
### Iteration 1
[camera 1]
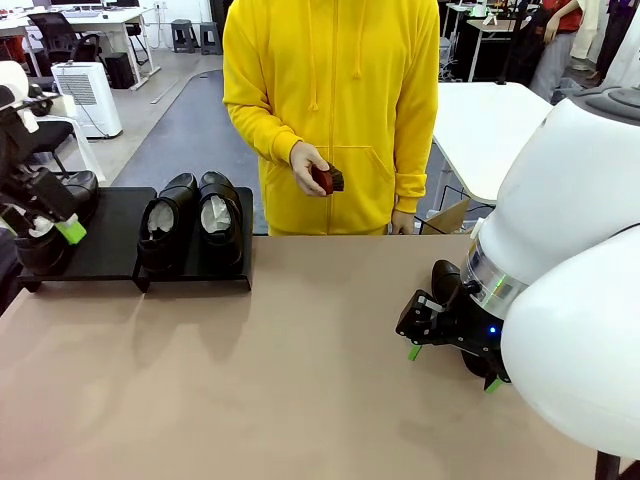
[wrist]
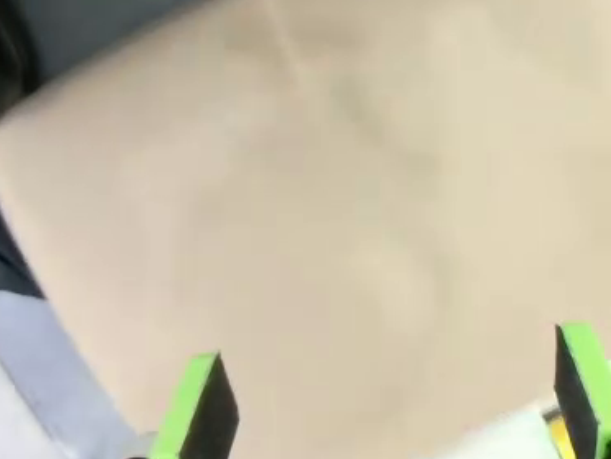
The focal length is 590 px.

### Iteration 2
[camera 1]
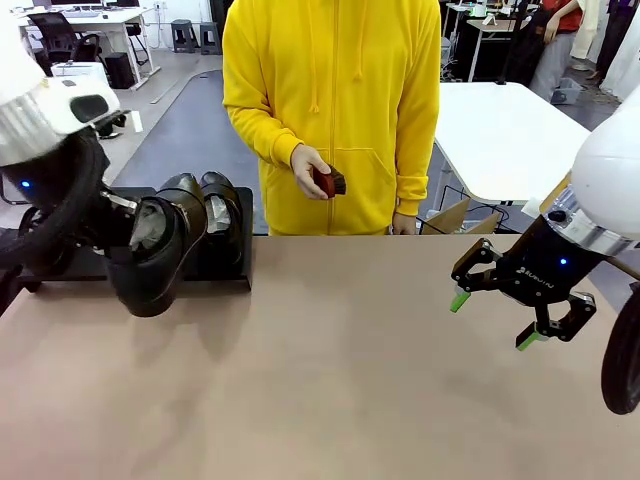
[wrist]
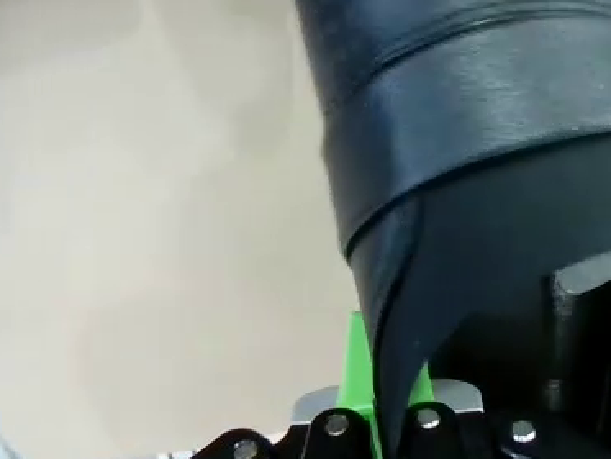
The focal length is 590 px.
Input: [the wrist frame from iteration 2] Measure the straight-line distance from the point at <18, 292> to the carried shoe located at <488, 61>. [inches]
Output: ~17.4 inches.
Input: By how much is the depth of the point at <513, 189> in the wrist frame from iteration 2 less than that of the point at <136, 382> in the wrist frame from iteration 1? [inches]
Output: 15.0 inches.
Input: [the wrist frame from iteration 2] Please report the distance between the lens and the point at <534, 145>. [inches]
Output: ~3.0 inches.
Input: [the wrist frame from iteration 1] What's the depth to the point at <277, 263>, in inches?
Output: ~16.8 inches.
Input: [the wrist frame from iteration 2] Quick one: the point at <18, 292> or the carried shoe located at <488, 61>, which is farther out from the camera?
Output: The point at <18, 292>.
